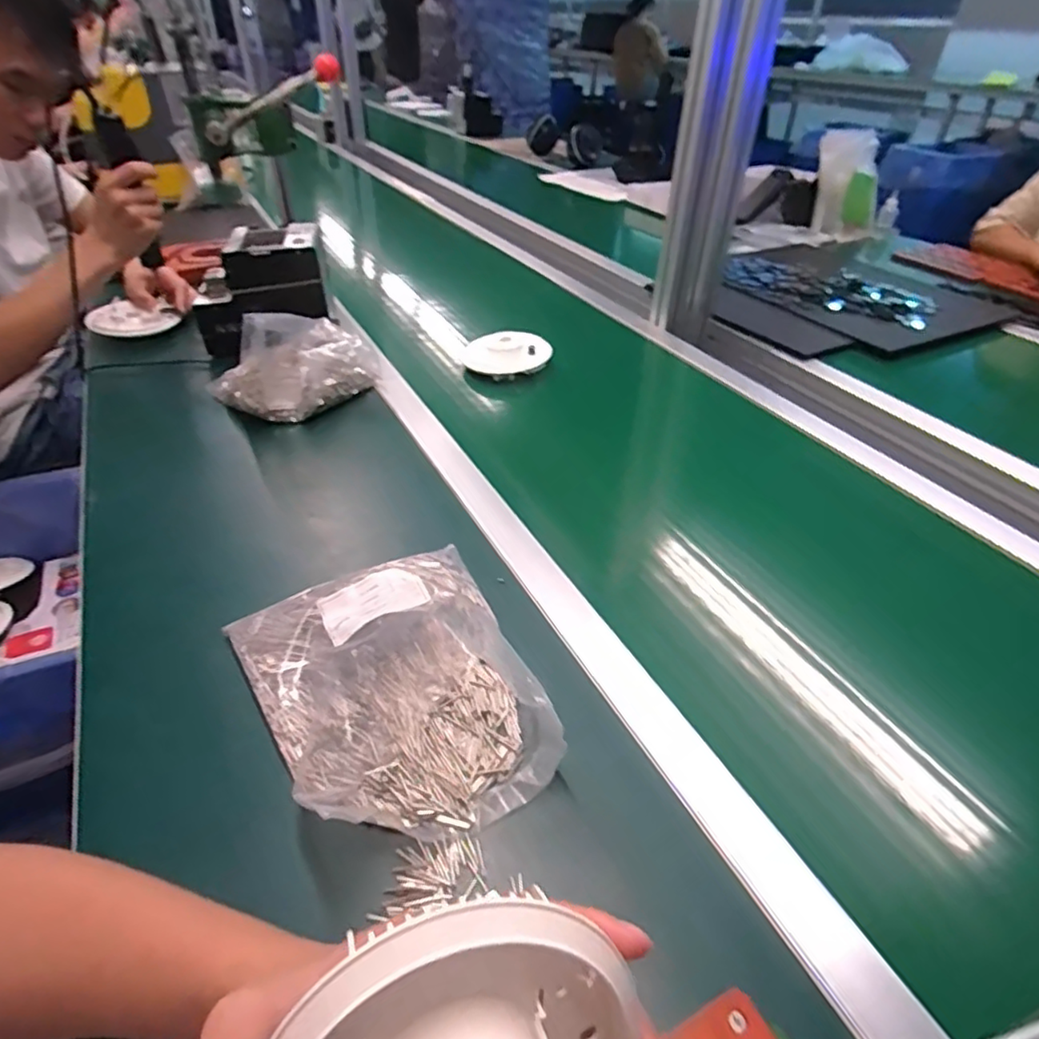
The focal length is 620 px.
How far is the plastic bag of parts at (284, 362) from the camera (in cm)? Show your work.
Edges: (230, 369), (374, 386)
Actual size ≈ 17.7 cm
Size in pixels = √((374 - 230)² + (386 - 369)²) = 145 px
Distance from the camera = focal length × actual size / size in pixels = 620 × 17.7 / 145 = 75.7 cm
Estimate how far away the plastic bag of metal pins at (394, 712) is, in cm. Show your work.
Edges: (351, 574), (460, 833)
Actual size ≈ 20.4 cm
Size in pixels = √((460 - 351)² + (833 - 574)²) = 281 px
Distance from the camera = focal length × actual size / size in pixels = 620 × 20.4 / 281 = 45.0 cm
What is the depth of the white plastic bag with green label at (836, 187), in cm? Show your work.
Edges: (850, 128), (838, 234)
Actual size ≈ 25.6 cm
Size in pixels = √((850 - 838)² + (234 - 128)²) = 107 px
Distance from the camera = focal length × actual size / size in pixels = 620 × 25.6 / 107 = 148.3 cm
